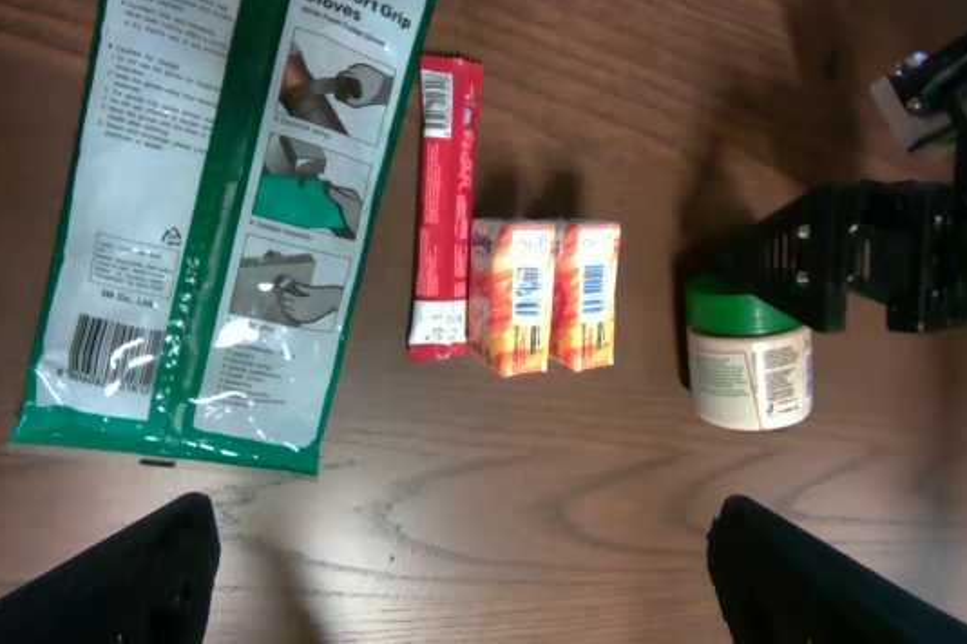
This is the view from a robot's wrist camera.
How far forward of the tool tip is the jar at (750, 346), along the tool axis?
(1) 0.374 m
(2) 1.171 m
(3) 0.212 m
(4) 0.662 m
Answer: 3
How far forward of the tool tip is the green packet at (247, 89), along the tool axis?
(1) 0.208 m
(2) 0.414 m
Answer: 1
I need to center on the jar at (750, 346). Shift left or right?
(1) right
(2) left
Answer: 1
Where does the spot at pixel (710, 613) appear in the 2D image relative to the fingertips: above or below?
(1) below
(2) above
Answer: 1
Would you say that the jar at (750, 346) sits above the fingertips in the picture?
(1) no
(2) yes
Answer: 2
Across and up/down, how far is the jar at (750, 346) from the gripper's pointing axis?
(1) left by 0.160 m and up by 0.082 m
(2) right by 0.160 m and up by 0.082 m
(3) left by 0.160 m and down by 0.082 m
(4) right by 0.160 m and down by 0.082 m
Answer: 4
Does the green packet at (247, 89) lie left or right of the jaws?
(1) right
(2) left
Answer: 2
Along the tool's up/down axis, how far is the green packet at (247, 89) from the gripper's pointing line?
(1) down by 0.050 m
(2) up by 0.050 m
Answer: 2
